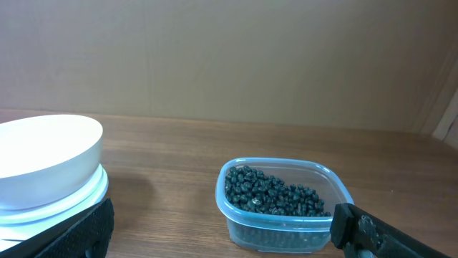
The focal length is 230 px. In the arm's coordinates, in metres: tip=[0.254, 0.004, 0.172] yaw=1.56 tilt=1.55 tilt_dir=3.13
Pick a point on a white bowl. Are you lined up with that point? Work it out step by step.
White bowl: at (50, 143)
Spot straight below the gripper: below the image
Gap right in the image ~ -0.277 m
Gap up in the image ~ 0.249 m
Image right, in the arm's axes = (cos(yaw), sin(yaw)) = (cos(1.56), sin(1.56)) = (0.011, 1.000)
Image up, in the arm's axes = (-sin(yaw), cos(yaw)) = (-1.000, 0.011)
Move = gap right * image right + gap up * image up = -0.277 * (0.011, 1.000) + 0.249 * (-1.000, 0.011) = (-0.252, -0.274) m
New position = tip + move = (0.254, 0.004) + (-0.252, -0.274) = (0.002, -0.270) m
Length of the move = sqrt((-0.252)**2 + (-0.274)**2) = 0.372 m
Lined up (within 0.02 m)? 0.372 >= 0.02, so no
